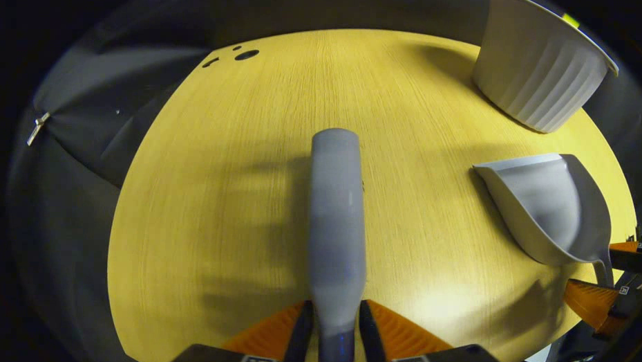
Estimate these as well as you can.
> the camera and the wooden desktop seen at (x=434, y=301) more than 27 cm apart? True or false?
false
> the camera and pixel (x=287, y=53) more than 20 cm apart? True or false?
true
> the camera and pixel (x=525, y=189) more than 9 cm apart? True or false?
true
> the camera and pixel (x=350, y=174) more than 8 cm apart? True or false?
true
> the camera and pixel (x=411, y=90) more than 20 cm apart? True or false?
true
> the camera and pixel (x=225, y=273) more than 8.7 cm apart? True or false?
true
